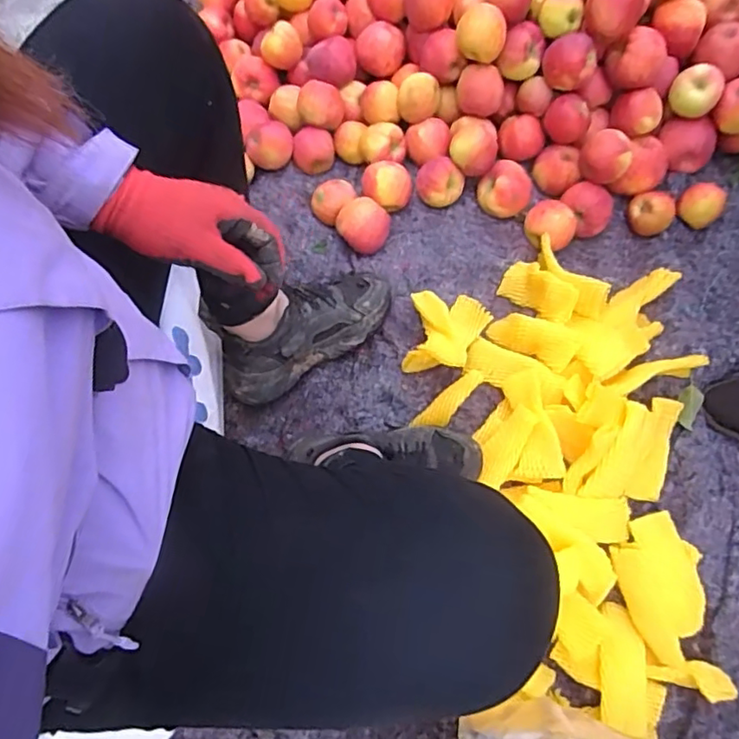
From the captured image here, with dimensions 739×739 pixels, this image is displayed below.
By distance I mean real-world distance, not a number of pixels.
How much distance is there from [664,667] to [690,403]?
36.6 cm

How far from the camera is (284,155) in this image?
1.010 m

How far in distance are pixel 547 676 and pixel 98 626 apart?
65.9 cm

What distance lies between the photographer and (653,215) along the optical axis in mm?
942

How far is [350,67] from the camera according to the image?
102.3 centimetres

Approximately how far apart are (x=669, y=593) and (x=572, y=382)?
302 mm

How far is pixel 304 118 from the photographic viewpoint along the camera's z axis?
3.293 feet

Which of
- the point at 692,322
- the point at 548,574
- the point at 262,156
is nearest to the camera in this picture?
the point at 548,574

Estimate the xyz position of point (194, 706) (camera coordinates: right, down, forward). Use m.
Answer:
(-0.123, 0.236, 0.408)

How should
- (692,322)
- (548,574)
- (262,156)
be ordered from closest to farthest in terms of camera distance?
1. (548,574)
2. (692,322)
3. (262,156)

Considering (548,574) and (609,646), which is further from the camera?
(609,646)

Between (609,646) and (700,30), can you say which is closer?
(609,646)

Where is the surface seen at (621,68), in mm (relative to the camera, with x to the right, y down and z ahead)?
(391, -466, 901)

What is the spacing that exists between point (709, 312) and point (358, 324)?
54.8 cm

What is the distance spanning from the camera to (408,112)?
100.2 centimetres

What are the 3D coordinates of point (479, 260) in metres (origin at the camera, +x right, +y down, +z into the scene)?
(0.180, -0.179, 0.949)

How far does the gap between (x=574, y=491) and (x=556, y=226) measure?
0.415 meters

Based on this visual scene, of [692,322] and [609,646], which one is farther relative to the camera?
[692,322]

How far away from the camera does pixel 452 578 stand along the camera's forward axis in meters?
0.380

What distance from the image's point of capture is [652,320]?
87.6cm

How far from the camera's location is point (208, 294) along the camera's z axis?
2.544ft

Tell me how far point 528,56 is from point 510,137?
133mm

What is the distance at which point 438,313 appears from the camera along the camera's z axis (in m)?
0.891
